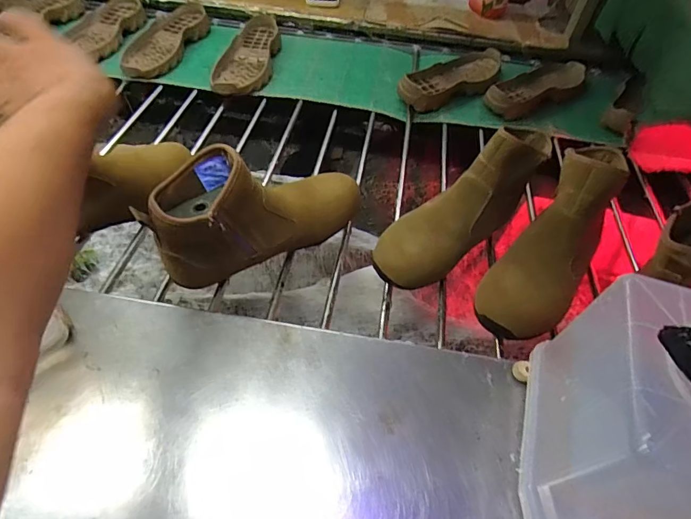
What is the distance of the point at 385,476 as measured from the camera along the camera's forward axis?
379 mm

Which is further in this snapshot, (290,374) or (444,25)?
(444,25)

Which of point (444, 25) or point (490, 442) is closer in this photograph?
point (490, 442)

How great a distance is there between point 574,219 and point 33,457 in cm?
59.8

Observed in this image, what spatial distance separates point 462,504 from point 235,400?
9.03 inches

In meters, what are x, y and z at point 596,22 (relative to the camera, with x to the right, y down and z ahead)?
(0.541, -0.510, 0.902)

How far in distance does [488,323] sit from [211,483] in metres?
0.33

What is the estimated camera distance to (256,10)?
3.242ft

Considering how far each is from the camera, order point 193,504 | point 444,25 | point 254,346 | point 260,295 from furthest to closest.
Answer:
point 444,25
point 260,295
point 254,346
point 193,504

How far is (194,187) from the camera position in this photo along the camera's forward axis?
0.47 metres

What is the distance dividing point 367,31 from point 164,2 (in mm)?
502

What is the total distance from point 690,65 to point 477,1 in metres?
0.57

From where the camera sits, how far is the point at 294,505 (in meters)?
0.36

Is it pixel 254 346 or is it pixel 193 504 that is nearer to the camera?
pixel 193 504

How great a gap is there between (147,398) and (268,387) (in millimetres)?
117

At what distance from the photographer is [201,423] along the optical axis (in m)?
0.40

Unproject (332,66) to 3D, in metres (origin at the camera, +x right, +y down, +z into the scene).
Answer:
(-0.028, -0.415, 0.902)

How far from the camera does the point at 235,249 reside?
0.49 metres

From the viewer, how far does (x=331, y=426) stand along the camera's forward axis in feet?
1.32

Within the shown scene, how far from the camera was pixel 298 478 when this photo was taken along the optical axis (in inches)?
14.68

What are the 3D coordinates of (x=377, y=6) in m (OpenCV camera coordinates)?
(0.078, -0.615, 1.018)

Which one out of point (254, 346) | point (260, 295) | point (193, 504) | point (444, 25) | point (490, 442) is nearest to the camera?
point (193, 504)

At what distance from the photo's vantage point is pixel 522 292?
484 millimetres
